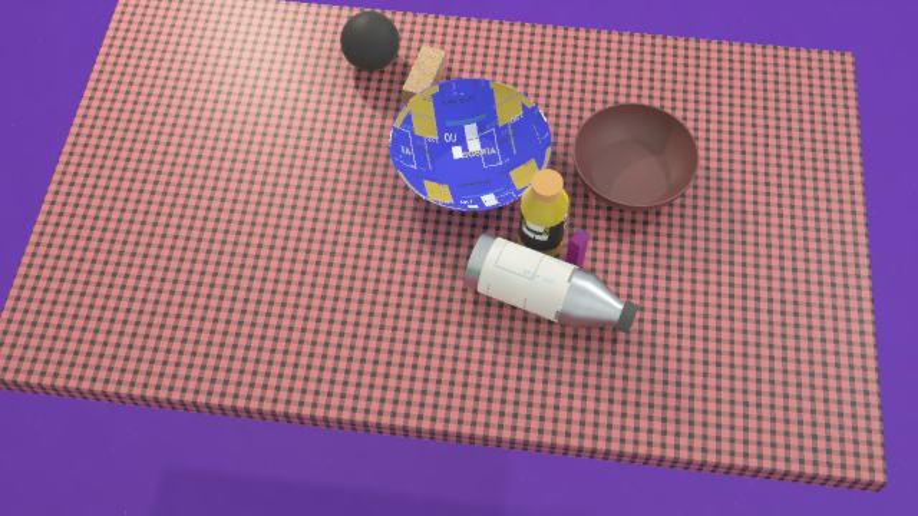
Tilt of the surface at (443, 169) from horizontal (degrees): 2°
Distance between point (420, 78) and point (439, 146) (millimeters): 85 mm
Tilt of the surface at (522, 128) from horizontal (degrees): 42°
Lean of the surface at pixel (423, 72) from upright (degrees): 90°
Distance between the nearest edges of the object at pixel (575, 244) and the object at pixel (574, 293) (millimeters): 12 mm
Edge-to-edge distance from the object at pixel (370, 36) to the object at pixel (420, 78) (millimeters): 22 mm
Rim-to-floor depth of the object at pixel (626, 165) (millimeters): 36 mm
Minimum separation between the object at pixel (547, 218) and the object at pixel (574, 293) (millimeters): 11 mm
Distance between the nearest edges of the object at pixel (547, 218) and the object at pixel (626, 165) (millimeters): 41 mm
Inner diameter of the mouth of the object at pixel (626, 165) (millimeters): 128 mm
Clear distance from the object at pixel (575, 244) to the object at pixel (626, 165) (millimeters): 53 mm
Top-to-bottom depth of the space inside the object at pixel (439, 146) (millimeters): 42 mm
